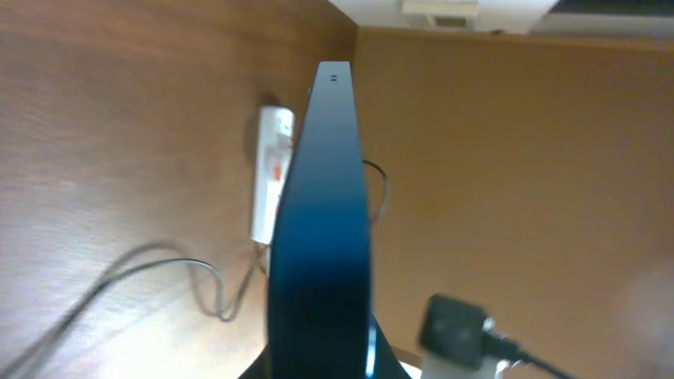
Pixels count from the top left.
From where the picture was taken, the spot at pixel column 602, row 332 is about 748 mm away.
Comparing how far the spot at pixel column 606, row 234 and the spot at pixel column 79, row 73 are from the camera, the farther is the spot at pixel column 606, row 234.
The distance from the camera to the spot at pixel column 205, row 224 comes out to 415 mm.
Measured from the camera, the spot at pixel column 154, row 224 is 339 mm away.
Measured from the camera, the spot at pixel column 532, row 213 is 757 mm away.
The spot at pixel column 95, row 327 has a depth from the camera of 298 mm.
